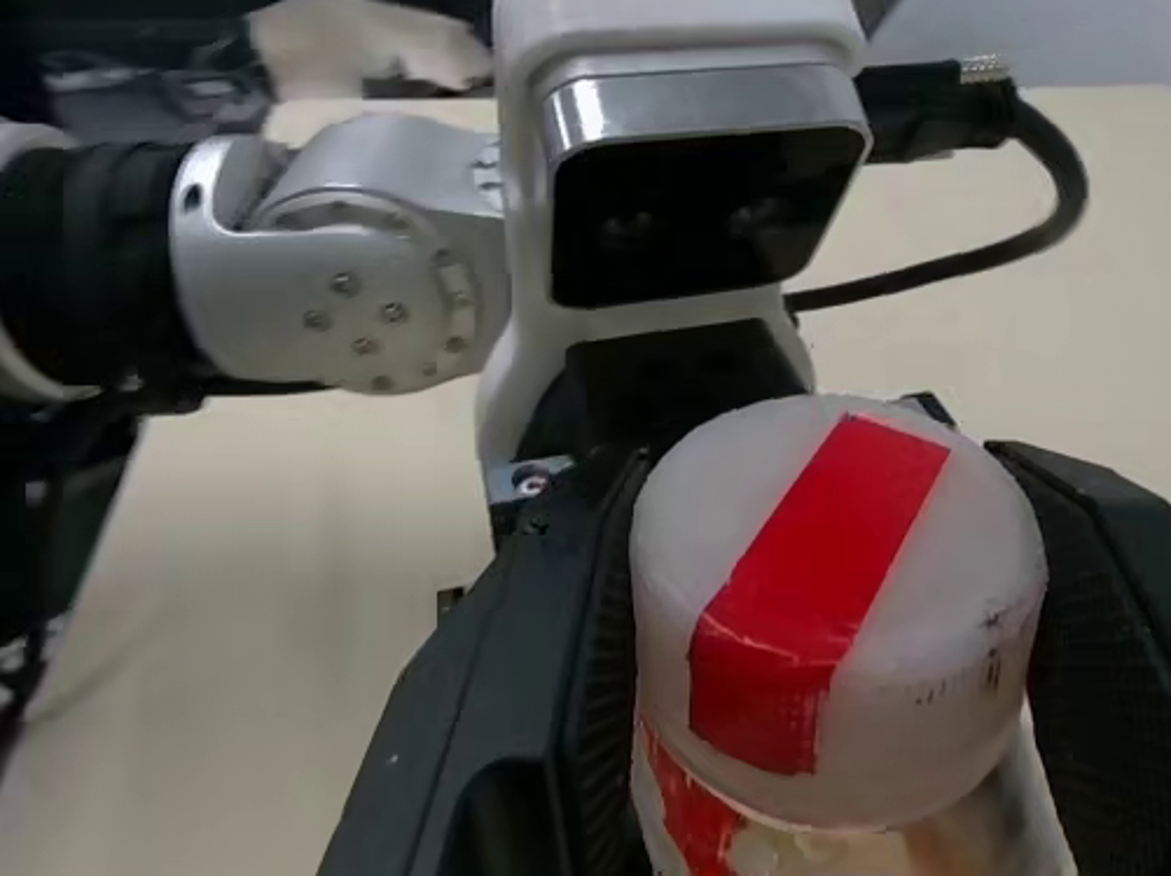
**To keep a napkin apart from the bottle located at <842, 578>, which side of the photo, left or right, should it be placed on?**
Left

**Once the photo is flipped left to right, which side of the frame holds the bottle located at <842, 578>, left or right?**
Left

